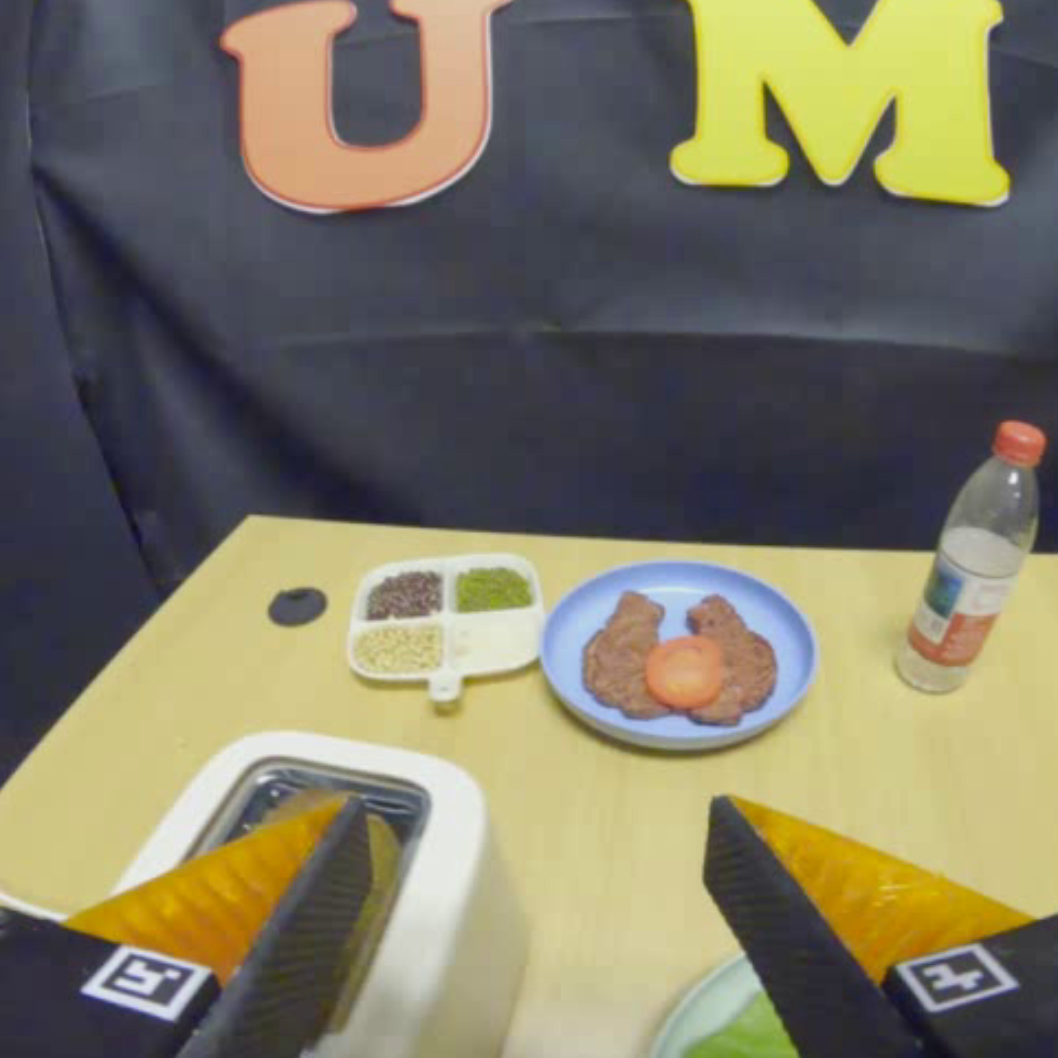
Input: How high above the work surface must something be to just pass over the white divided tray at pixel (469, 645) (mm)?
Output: 18
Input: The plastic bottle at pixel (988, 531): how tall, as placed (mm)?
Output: 236
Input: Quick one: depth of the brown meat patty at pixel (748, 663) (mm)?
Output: 495
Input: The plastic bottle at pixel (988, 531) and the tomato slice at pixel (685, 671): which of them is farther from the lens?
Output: tomato slice
